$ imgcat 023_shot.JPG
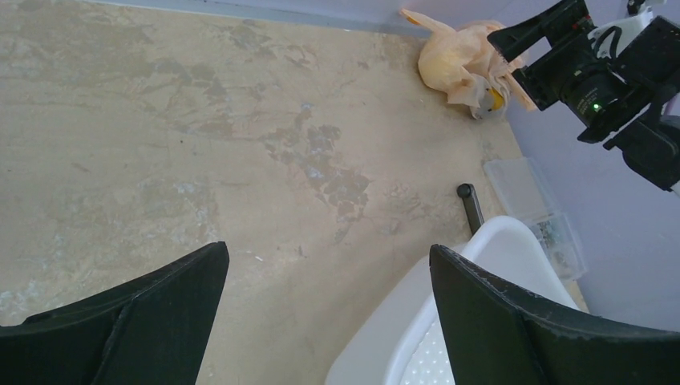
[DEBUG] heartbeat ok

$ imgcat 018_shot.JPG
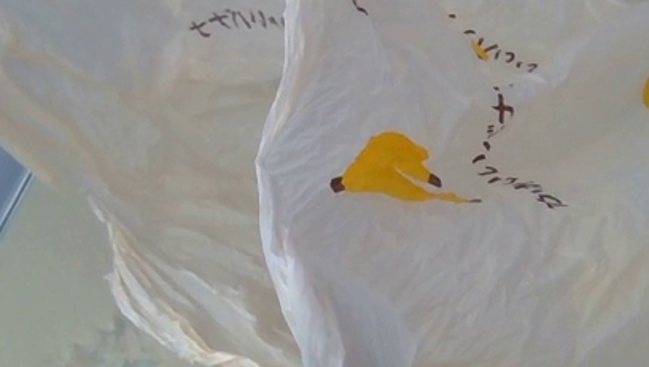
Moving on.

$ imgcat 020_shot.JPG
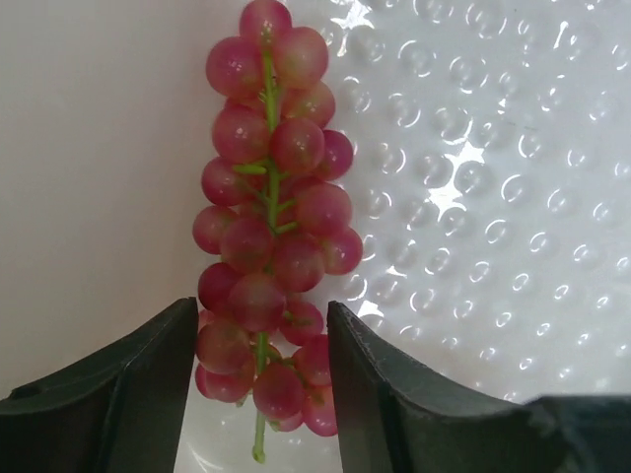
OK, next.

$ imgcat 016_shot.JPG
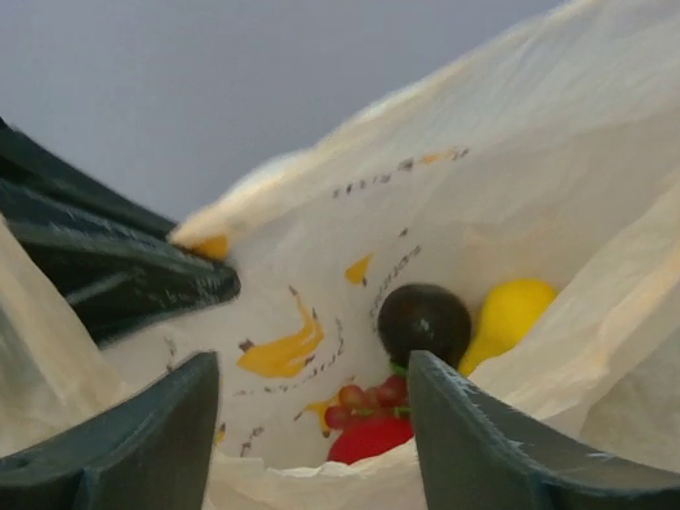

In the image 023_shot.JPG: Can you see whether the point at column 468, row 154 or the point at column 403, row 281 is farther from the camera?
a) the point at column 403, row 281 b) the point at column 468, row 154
b)
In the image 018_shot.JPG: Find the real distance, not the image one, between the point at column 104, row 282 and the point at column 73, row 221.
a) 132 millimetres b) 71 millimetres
b)
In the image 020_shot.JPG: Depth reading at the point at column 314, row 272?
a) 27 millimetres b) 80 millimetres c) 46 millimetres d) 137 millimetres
d)
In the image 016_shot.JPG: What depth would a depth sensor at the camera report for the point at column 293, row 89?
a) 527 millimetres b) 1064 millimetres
a)
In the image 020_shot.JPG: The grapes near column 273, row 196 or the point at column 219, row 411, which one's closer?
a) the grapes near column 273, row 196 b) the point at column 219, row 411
a)
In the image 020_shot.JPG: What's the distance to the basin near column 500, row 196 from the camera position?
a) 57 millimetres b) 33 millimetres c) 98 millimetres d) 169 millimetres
d)
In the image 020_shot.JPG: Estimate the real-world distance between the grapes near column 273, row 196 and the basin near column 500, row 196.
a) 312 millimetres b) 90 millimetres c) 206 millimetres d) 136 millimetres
b)
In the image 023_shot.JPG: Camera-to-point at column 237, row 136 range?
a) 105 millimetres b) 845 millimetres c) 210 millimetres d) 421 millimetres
d)
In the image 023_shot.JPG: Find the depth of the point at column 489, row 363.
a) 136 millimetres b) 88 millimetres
b)
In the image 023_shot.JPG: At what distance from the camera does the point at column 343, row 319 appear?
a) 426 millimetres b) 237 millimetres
a)
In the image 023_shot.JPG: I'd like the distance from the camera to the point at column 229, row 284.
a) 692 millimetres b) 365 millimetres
b)
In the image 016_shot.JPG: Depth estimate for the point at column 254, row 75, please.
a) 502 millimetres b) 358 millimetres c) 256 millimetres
a)
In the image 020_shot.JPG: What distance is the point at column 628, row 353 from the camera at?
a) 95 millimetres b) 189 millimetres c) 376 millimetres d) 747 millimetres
b)
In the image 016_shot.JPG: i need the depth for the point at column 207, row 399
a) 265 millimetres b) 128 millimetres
b)
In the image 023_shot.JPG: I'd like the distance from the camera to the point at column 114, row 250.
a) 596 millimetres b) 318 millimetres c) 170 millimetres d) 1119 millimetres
b)
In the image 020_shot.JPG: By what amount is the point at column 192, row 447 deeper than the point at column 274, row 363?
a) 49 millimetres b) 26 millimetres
a)
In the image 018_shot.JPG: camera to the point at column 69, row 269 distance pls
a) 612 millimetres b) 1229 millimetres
a)
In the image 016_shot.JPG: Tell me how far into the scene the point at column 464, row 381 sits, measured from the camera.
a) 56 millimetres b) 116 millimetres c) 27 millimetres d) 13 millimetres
b)
